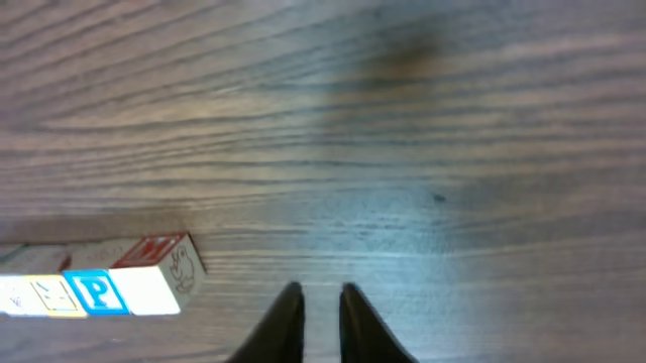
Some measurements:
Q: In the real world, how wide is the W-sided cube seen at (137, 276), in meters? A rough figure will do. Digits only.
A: 0.04
